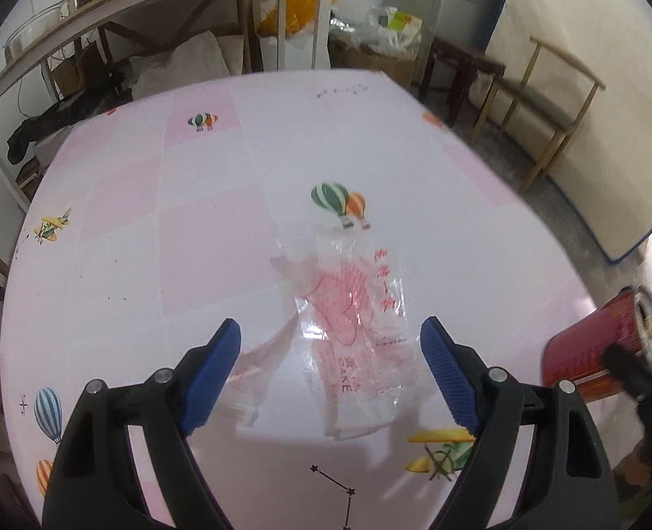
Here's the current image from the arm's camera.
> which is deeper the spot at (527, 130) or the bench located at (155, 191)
The spot at (527, 130)
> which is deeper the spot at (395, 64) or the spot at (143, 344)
The spot at (395, 64)
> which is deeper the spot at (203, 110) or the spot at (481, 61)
The spot at (481, 61)
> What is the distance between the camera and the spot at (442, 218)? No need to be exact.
Around 0.21 m
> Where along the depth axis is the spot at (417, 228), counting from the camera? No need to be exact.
Around 0.20 m
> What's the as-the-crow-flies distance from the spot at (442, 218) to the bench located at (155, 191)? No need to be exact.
Around 0.26 m
